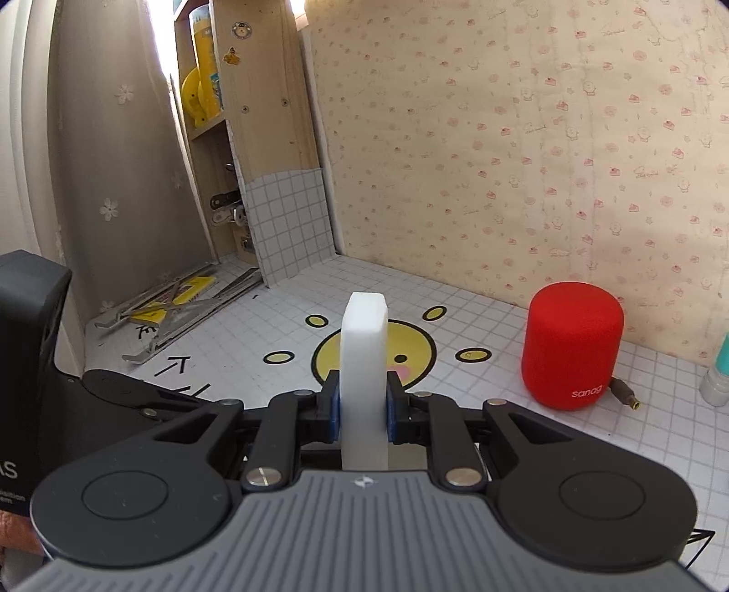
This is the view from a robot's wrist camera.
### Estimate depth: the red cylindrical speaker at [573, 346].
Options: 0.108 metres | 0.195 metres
0.195 metres

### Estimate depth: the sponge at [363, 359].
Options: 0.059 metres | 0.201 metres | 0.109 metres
0.109 metres

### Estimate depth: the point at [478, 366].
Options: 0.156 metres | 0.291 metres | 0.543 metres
0.291 metres

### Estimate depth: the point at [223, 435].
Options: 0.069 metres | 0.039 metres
0.069 metres

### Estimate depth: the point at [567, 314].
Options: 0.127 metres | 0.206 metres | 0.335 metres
0.206 metres

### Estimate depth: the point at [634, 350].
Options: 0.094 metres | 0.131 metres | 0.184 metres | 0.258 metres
0.258 metres

